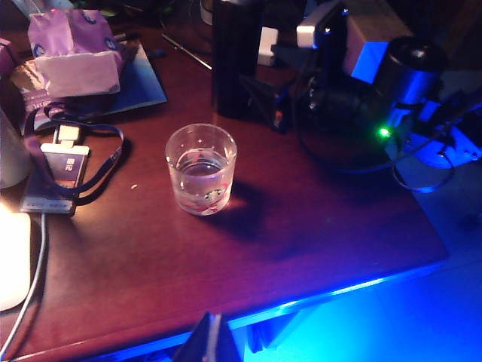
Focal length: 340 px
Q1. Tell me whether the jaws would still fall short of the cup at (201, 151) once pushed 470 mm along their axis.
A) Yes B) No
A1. B

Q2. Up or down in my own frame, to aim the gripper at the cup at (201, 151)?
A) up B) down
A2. B

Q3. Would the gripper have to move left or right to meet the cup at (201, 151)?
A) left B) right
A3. A

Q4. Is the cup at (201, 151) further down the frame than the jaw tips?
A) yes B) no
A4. B

